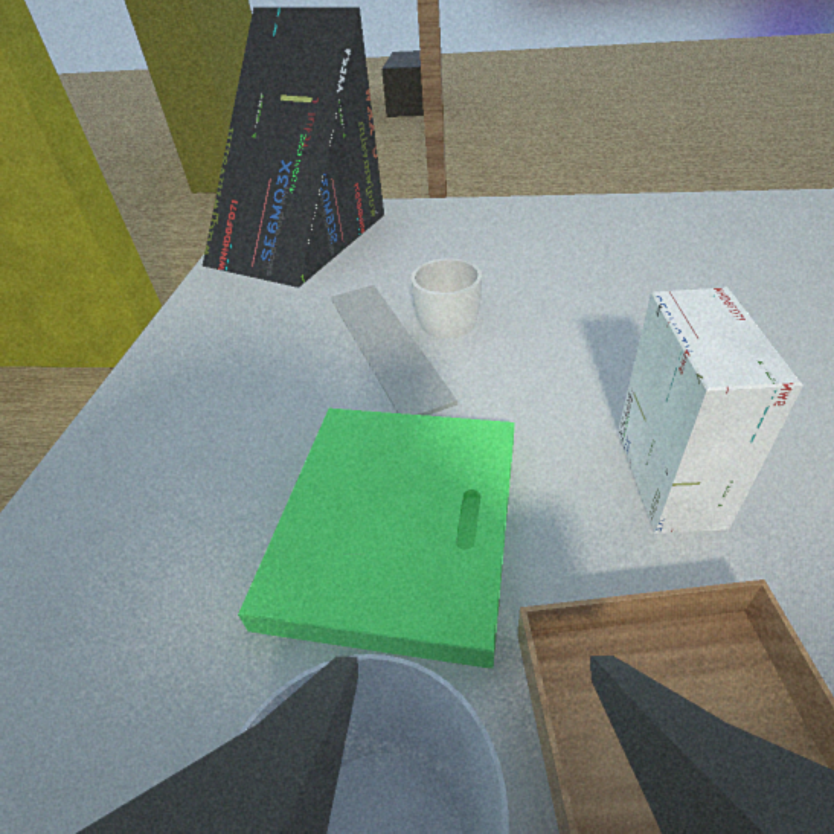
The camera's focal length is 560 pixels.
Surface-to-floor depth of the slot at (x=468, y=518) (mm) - 5 millimetres
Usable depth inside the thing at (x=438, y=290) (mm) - 33 millimetres
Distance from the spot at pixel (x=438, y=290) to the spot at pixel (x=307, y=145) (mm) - 159 millimetres
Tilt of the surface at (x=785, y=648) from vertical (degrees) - 0 degrees
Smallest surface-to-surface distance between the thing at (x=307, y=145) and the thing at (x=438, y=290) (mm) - 105 millimetres
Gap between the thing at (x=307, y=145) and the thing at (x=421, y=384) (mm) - 35 millimetres
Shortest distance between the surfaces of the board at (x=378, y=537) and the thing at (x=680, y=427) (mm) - 55 millimetres
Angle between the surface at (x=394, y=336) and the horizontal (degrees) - 0 degrees
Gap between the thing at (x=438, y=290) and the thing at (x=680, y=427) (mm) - 118 millimetres
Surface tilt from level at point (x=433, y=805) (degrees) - 0 degrees
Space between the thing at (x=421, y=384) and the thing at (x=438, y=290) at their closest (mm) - 10 millimetres
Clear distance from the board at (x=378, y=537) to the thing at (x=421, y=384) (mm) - 7 millimetres
